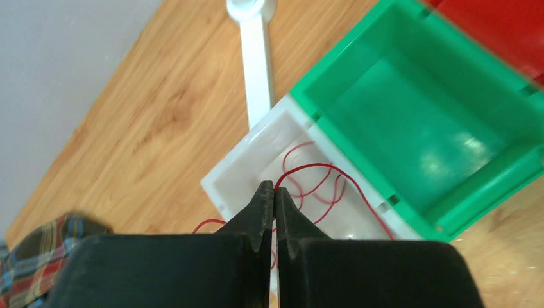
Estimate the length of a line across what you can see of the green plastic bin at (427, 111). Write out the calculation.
Actual size ≈ 18.1 cm
Opposite edges: (350, 32), (511, 194)
Size in the image = √((511 − 350)² + (194 − 32)²) = 228 px
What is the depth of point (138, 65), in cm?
42.5
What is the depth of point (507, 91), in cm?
18.8
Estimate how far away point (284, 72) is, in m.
0.333
